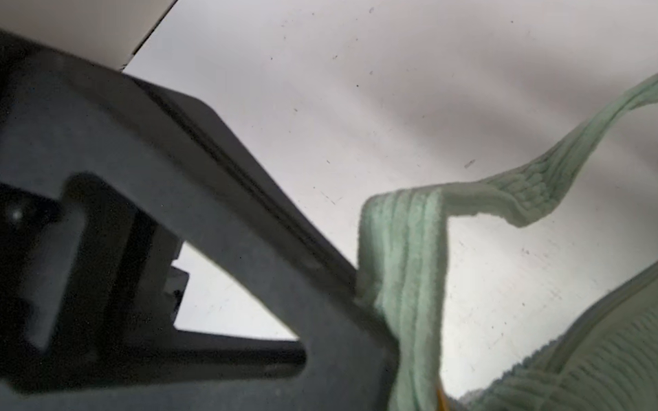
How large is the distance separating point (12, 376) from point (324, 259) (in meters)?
0.055

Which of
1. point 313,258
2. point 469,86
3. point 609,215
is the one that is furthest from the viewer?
point 469,86

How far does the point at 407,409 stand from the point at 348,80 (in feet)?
1.015

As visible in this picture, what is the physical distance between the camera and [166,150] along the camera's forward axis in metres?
0.087

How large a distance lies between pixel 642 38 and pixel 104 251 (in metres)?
0.286

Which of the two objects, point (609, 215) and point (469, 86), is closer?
point (609, 215)

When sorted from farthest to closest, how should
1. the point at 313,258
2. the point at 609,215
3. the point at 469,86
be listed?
the point at 469,86
the point at 609,215
the point at 313,258

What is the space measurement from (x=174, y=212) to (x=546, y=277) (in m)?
0.208

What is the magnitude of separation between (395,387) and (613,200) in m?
0.200

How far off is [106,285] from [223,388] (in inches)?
1.29

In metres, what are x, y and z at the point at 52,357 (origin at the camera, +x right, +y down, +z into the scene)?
(-0.048, 0.025, 0.097)

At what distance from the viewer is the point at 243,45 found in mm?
465

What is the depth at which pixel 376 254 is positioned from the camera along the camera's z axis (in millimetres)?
92

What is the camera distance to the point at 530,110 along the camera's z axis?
0.269 meters

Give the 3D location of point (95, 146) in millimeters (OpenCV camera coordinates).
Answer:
(-38, -10, 86)

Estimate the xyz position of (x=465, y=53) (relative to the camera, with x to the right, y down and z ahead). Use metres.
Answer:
(0.098, -0.100, 0.311)

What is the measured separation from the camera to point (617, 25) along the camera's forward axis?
0.252 metres

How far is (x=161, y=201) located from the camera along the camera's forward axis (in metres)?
0.087

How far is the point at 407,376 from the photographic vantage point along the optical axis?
0.085 meters

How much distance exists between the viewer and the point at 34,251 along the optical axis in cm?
9.6

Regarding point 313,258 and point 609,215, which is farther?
point 609,215

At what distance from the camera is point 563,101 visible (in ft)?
0.844
